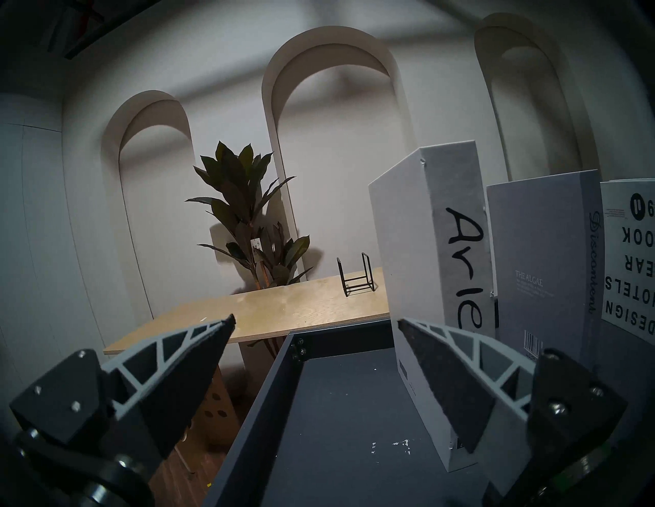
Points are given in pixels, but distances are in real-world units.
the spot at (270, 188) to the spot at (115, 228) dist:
125.0 cm
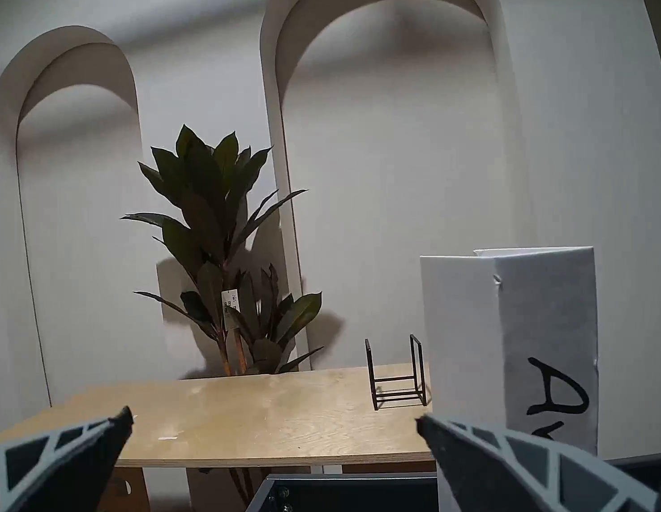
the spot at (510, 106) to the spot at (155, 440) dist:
145.2 cm
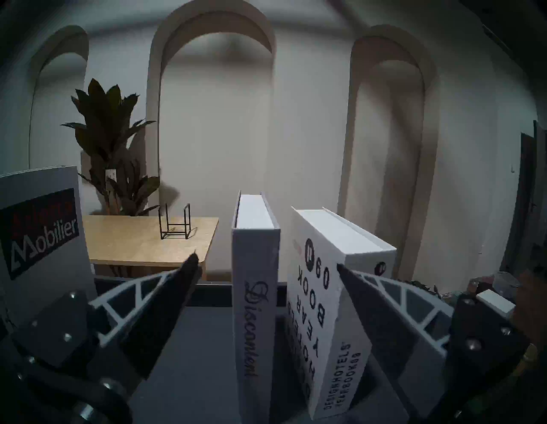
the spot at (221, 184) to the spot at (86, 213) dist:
98.4 cm
